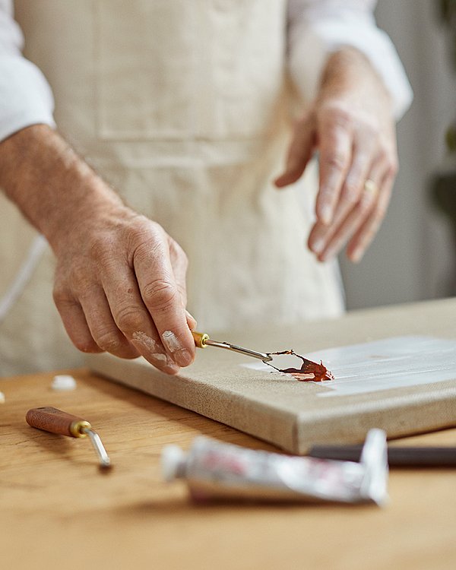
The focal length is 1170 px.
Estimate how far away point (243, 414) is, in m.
0.724
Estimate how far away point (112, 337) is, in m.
0.796
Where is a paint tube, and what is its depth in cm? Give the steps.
Pixel: (277, 473)
Edges: (162, 467), (387, 477)
Apparent size = sqrt((387 - 162)^2 + (477 - 467)^2) = 225 px
True size ≈ 11.5 cm
Depth = focal length * true size / apparent size = 1170 * 11.5 / 225 = 59.8 cm
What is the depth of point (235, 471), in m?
0.595
